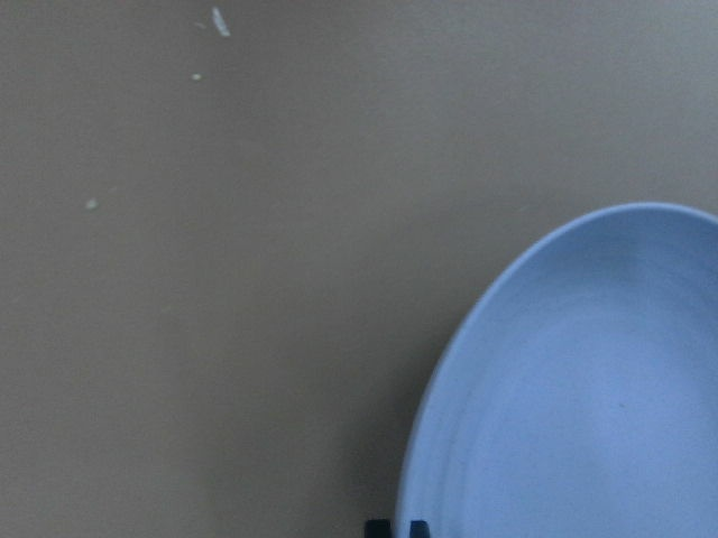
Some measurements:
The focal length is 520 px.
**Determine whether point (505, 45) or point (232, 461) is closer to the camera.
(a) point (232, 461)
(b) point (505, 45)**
a

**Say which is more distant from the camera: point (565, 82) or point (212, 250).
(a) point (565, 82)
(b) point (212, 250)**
a

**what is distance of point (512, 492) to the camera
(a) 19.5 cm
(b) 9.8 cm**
a

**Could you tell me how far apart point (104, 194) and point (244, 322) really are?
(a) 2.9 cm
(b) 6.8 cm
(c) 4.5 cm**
b

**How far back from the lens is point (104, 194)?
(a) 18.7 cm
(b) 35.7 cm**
a

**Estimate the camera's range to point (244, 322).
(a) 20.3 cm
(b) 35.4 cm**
a

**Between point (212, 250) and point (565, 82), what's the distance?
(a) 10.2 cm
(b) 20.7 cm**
b

